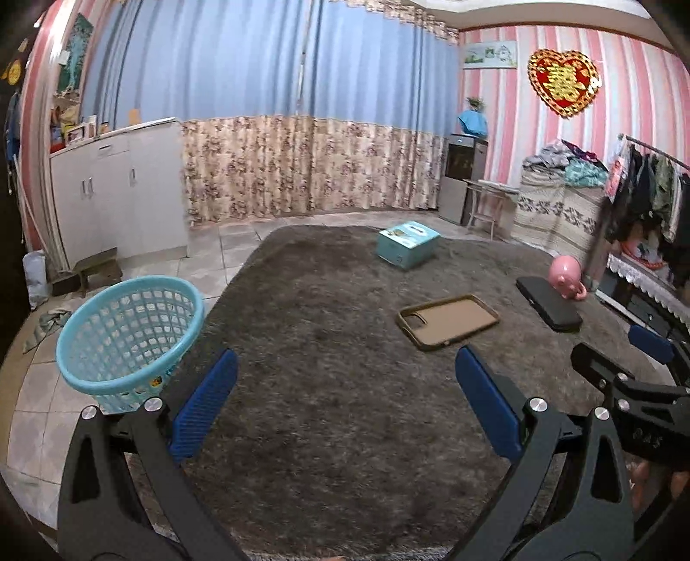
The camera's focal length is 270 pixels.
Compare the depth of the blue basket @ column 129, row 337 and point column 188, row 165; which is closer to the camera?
The nearer one is the blue basket @ column 129, row 337.
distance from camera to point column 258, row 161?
Roughly 207.9 centimetres.
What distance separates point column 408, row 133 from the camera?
Maybe 254.2 centimetres.
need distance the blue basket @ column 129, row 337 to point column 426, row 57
About 338.6 centimetres.
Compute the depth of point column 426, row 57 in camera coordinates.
Around 214.3 centimetres.
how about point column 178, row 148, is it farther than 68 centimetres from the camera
Yes.
